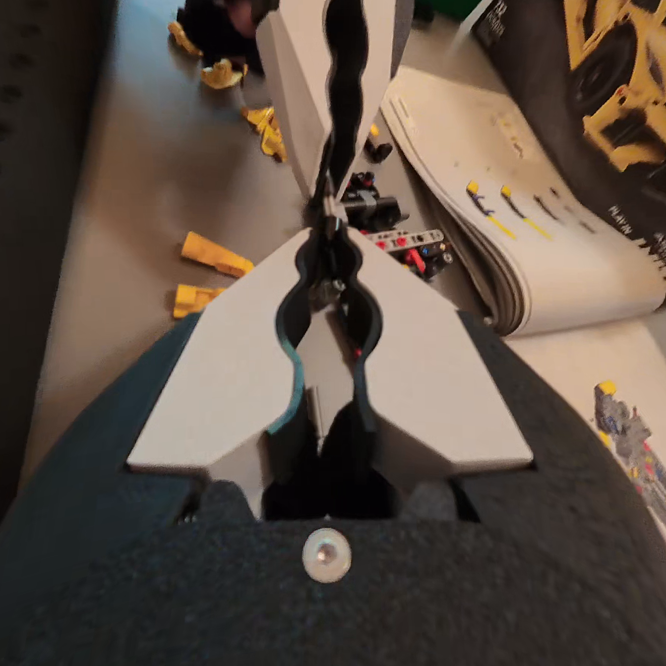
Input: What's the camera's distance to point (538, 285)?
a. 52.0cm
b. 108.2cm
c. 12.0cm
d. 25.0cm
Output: d.
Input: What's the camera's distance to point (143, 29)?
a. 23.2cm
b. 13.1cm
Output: a.
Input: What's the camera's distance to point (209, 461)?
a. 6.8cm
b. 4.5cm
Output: a.
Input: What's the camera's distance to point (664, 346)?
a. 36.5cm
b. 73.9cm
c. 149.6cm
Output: a.
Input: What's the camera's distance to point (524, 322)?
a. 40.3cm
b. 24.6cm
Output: b.
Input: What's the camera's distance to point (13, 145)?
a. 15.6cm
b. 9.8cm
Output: a.
